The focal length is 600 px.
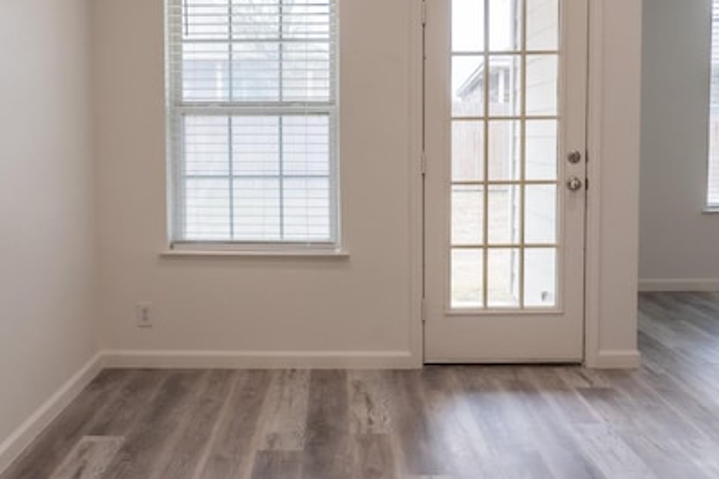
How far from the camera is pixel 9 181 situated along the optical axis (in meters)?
2.09

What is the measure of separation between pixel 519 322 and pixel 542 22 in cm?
151

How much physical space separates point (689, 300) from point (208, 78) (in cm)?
373

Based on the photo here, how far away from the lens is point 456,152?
3.05 m

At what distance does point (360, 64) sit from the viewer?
2.93m

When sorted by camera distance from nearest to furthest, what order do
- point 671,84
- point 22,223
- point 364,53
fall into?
point 22,223 → point 364,53 → point 671,84

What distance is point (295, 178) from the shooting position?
3.04 metres

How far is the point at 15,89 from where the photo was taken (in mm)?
2104

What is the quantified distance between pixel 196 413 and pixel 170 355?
1.88 ft

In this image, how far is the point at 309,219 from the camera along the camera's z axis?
3076 mm

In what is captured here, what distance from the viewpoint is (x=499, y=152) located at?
3.07 metres

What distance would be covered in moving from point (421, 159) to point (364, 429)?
1.31 meters

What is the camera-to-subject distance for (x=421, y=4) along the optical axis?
2898mm

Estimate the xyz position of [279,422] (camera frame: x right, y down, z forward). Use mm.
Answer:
(-341, 752, 2547)

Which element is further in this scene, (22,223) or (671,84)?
(671,84)

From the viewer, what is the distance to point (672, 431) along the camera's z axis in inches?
101

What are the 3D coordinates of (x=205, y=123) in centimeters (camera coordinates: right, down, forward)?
(-79, -59, 297)

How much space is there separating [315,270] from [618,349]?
5.23ft

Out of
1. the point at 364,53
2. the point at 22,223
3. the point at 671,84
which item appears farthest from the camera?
the point at 671,84

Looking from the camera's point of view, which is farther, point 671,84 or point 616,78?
point 671,84

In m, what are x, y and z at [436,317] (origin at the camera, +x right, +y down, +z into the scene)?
(0.38, 0.39, 3.15)

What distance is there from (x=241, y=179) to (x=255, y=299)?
2.03 ft

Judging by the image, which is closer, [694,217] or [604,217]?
[604,217]
